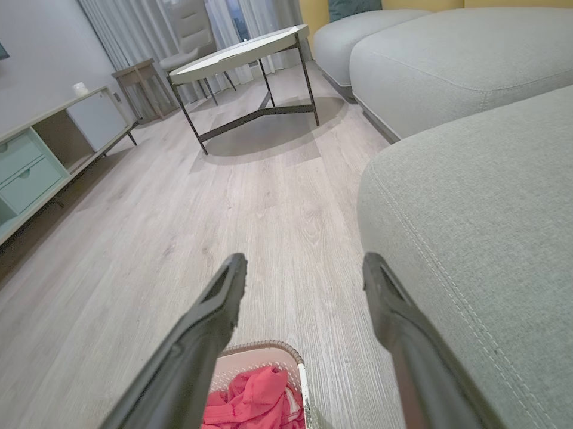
[request] From the camera, how far is the spot at (287, 128) in meters? Round it.
[reply] 1.7 meters
[request] Is the spot at (98, 89) out past 6 meters from the camera? Yes or no?
[reply] no
[request] For the spot at (63, 356) and the spot at (5, 257), whose distance to the camera is larger?
[reply] the spot at (5, 257)
[request] In this picture, how far from the camera is the spot at (73, 280) in meters? Round it.
[reply] 1.2 meters
[request] From the spot at (98, 89), how far is the spot at (157, 338) in meters? Round it.
[reply] 2.3 meters
[request] The spot at (287, 128) is how far from the spot at (85, 55) in meters? Round it.
[reply] 2.7 meters
[request] In this picture, how far from the camera is the spot at (85, 55) in meters? Round it.
[reply] 3.1 meters
[request] The spot at (73, 280) to the spot at (5, 257), how far in meters? Round it.
[reply] 0.8 meters
